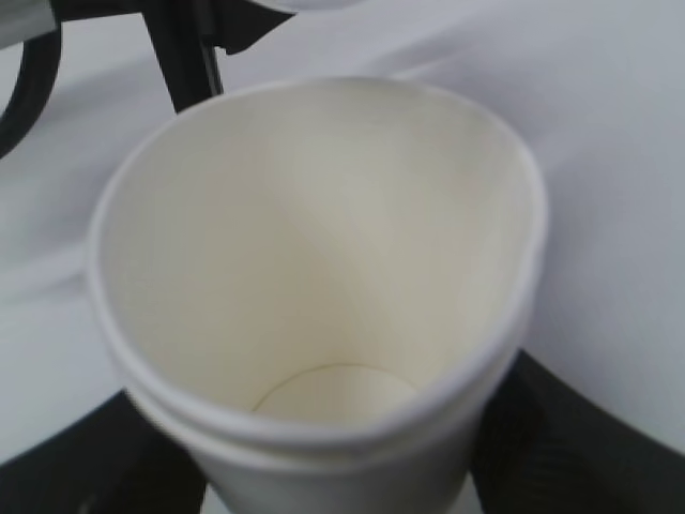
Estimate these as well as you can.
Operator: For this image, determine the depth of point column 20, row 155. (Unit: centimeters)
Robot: Estimated at 32.9 centimeters.
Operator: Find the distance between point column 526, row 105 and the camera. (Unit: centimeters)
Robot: 27.8 centimeters from the camera.
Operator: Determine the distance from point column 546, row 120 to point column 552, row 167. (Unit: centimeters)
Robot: It's about 3.8 centimeters.
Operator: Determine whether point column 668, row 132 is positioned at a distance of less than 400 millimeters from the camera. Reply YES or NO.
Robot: YES
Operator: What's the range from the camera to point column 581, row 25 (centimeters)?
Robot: I'd say 32.9 centimeters.
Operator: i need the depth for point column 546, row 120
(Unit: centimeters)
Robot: Looks like 26.5 centimeters.
